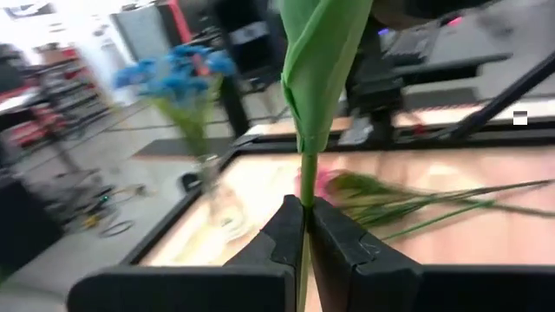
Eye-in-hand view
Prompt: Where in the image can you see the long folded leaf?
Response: <323, 52>

